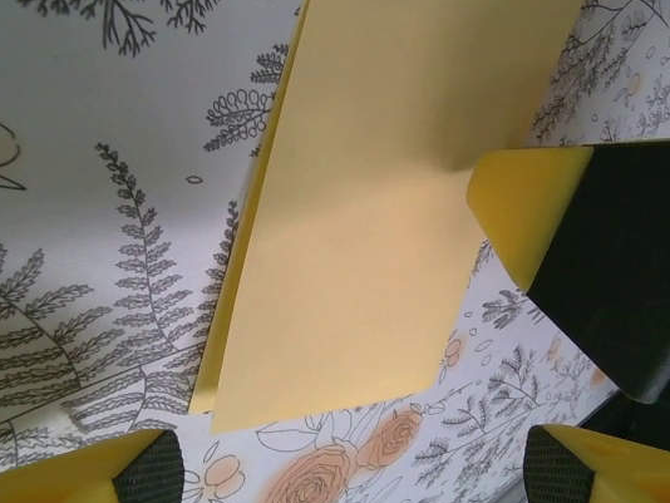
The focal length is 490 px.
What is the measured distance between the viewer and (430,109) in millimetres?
132

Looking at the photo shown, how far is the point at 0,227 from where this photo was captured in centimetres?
8.1

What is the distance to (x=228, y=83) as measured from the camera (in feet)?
0.31

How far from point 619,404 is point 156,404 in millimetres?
406

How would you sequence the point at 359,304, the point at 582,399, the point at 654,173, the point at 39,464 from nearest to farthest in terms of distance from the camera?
the point at 39,464
the point at 654,173
the point at 359,304
the point at 582,399

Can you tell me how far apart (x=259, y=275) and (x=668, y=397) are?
9.6 cm

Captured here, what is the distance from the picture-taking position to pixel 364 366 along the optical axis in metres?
0.15

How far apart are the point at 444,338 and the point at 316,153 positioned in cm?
9.7

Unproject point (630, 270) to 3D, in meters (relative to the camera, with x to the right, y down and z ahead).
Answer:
(0.062, 0.004, 0.100)

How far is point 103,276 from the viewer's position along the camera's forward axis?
0.09 m

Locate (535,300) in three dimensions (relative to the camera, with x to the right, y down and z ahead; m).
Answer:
(0.047, 0.012, 0.114)

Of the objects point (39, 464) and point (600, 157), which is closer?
point (39, 464)

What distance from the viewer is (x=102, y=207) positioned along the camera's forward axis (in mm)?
89

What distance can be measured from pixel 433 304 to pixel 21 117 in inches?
4.99

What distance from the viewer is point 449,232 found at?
156 mm

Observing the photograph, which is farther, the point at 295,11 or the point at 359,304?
the point at 359,304

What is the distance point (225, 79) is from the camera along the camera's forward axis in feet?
0.31
